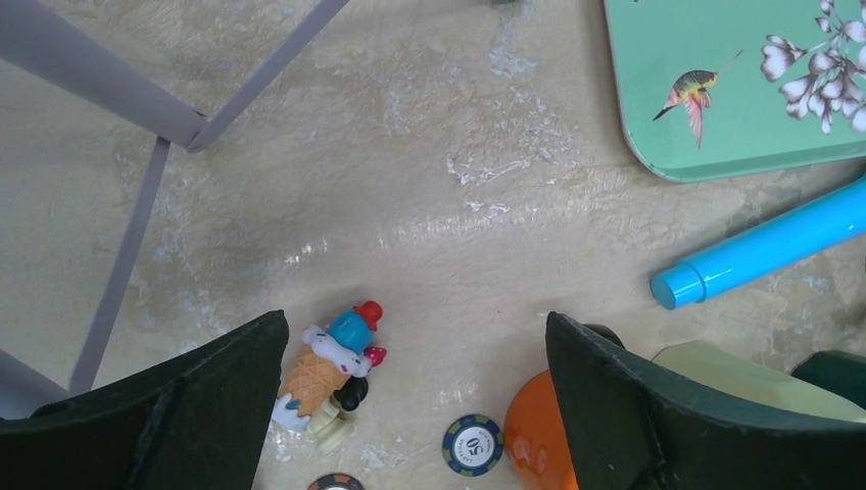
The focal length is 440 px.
From the camera's view, to reach the tray at x=740, y=70, which way must the orange mug at x=536, y=444 travel horizontally? -> right
Which direction, right or left, would a robot push the tray at x=740, y=70 to get it to the ice-cream toy at x=338, y=356? -> left
Up or down in the image: which way must the tray at x=740, y=70 move to reach the orange mug at x=536, y=444? -> down
Image-space vertical direction needed to move the orange mug at x=536, y=444 onto the ice-cream toy at x=338, y=356: up or down? -> up
